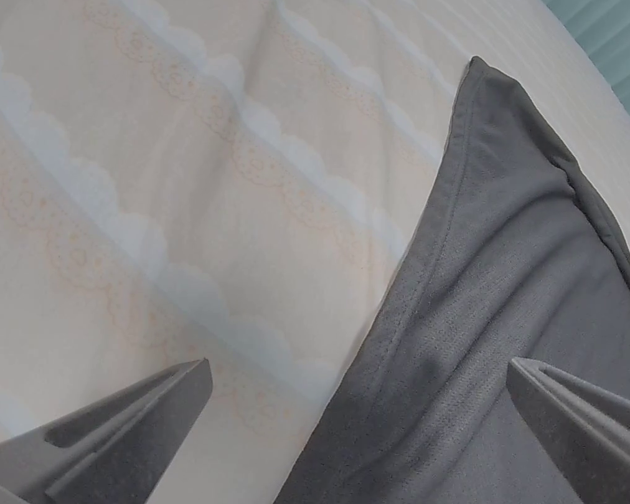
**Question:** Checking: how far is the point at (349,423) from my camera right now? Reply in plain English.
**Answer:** Close to 11.8 cm.

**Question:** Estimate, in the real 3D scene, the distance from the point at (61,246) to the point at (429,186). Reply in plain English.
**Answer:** About 17.5 cm apart.

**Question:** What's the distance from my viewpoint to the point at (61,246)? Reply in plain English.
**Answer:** Looks like 9.6 cm.

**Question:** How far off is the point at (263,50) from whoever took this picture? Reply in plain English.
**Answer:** I'd estimate 15.2 cm.

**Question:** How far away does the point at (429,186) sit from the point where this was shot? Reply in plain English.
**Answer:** Its depth is about 17.6 cm.

